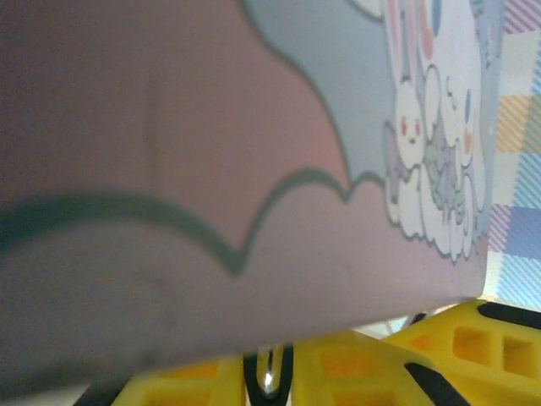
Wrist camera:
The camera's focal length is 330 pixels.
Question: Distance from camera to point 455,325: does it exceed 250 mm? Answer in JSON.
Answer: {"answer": false}

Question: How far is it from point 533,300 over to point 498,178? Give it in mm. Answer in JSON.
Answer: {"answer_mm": 220}

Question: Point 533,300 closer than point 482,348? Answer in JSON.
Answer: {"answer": false}

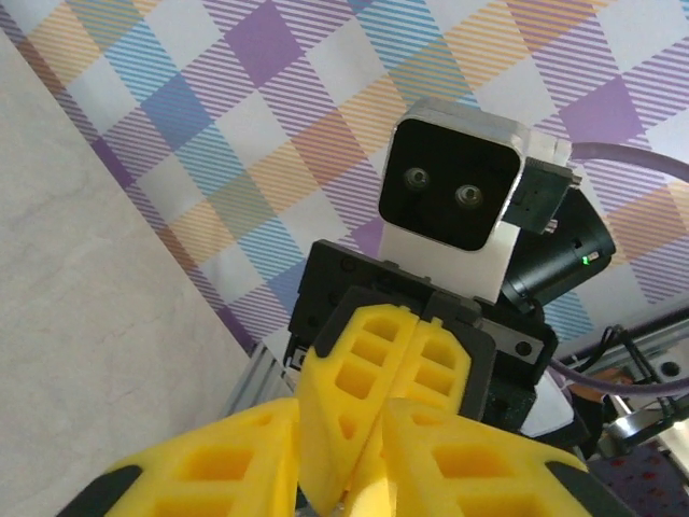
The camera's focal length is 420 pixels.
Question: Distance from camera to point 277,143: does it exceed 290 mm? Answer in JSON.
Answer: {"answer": true}

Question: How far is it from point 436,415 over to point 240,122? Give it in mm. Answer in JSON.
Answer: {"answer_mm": 650}

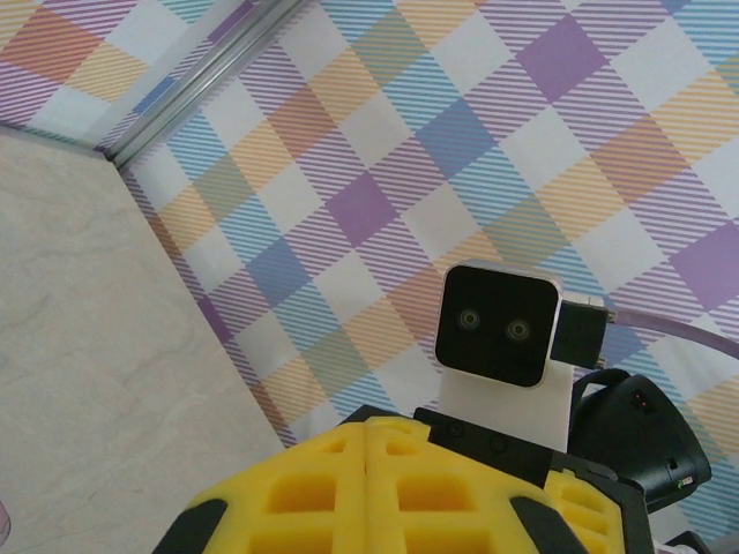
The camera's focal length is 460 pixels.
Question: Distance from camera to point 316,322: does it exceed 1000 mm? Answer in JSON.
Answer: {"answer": false}

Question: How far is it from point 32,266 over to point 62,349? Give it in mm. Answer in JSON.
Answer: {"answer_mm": 108}

